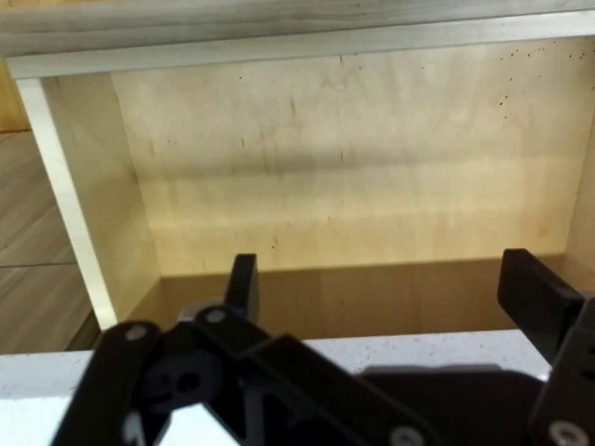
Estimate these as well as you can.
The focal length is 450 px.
Question: Estimate depth: the spot at pixel x=486, y=247.
a) 0.742 metres
b) 0.364 metres
c) 0.179 metres
Answer: b)

Question: Estimate depth: the spot at pixel x=455, y=349.
a) 0.253 metres
b) 0.027 metres
c) 0.120 metres
d) 0.057 metres
Answer: a)

Question: Estimate depth: the spot at pixel x=393, y=191.
a) 1.614 metres
b) 0.576 metres
c) 0.964 metres
d) 0.344 metres
Answer: d)

Question: Estimate depth: the spot at pixel x=532, y=355.
a) 0.698 metres
b) 0.493 metres
c) 0.245 metres
d) 0.348 metres
Answer: c)

Question: Estimate depth: the spot at pixel x=197, y=52.
a) 0.145 metres
b) 0.205 metres
Answer: b)

Question: Estimate depth: the spot at pixel x=559, y=228.
a) 0.217 metres
b) 0.573 metres
c) 0.352 metres
d) 0.133 metres
Answer: c)

Question: the spot at pixel x=266, y=355 further than 0.2 metres from cam
a) Yes
b) No
Answer: b)

